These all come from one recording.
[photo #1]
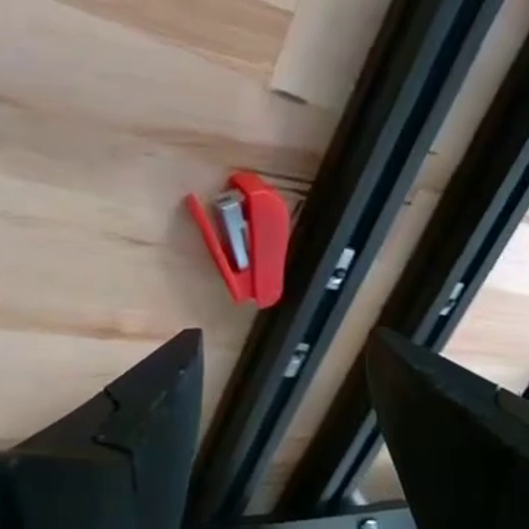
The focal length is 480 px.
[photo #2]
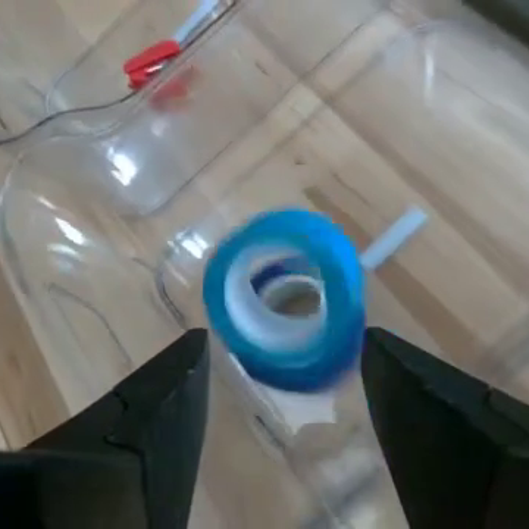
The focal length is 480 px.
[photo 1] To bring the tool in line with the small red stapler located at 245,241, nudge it left.
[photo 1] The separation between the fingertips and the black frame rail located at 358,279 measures 5.2 centimeters.
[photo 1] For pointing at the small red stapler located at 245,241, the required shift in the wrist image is up.
